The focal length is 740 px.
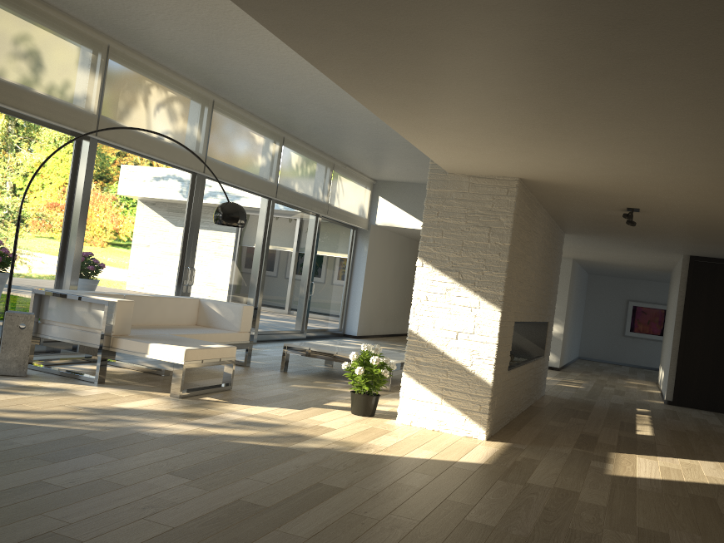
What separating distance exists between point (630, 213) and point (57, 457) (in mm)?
4915

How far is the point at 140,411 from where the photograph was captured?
4845mm

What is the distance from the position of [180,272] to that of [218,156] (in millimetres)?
1508

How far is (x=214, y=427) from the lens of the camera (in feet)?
15.2

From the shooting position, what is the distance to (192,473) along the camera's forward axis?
357 cm

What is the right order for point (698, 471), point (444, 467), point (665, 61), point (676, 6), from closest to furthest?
point (676, 6), point (665, 61), point (444, 467), point (698, 471)

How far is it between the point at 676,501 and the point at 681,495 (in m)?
0.20

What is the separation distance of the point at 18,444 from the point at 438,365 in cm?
300

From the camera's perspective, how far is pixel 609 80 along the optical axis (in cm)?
297

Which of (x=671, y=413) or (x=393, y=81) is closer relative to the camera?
(x=393, y=81)

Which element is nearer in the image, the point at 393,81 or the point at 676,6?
the point at 676,6

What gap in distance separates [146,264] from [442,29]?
6.04 m

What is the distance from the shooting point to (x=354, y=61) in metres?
3.13

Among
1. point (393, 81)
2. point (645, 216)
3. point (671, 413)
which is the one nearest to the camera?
point (393, 81)

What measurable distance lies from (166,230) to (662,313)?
12.1 meters

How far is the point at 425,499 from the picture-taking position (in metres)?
3.67

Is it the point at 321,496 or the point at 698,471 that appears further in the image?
the point at 698,471

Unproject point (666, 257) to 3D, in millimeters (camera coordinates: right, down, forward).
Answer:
(4229, -197, 10321)

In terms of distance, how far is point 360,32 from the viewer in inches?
109

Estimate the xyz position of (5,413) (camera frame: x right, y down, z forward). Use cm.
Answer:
(-208, 83, 427)

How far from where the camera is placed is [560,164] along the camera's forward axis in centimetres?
478

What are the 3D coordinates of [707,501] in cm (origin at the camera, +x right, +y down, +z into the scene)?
(206, 137, 444)

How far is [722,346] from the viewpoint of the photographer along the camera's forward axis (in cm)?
947
